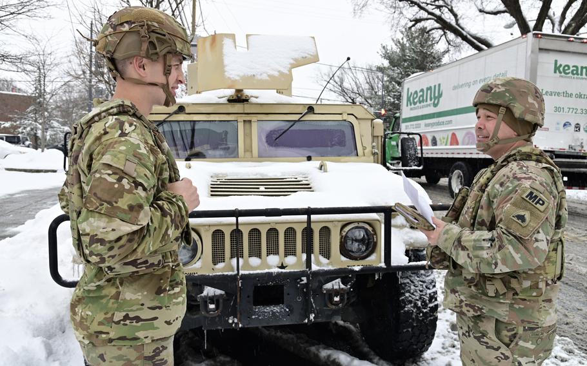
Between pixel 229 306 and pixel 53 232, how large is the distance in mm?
1007

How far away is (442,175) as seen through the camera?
483 inches

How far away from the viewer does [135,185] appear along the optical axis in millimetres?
1242

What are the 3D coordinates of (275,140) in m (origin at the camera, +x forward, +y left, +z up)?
(3.75, 0.15, 0.35)

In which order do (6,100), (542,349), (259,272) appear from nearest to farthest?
(542,349)
(259,272)
(6,100)

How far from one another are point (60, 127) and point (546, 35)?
4356 cm

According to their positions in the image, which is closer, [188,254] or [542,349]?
[542,349]

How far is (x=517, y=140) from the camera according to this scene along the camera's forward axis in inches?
67.9

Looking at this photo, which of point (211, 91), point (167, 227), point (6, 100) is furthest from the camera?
point (6, 100)

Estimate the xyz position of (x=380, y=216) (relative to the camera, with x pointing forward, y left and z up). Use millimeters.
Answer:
(2629, -510, -198)

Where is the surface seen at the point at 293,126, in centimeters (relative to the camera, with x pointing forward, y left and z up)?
(380, 0, 48)

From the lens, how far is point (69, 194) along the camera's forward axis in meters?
1.41

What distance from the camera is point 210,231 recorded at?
2.46 m

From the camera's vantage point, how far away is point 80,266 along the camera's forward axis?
357cm

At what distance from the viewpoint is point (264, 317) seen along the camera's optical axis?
8.18 feet

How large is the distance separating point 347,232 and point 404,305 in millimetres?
608

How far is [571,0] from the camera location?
16.7 m

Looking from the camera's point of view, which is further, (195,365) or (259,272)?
(195,365)

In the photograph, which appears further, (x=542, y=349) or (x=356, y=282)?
(x=356, y=282)

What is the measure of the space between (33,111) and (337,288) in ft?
137

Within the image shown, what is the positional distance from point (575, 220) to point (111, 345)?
26.7 feet

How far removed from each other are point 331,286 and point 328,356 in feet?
2.36

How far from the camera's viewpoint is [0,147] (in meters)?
25.2
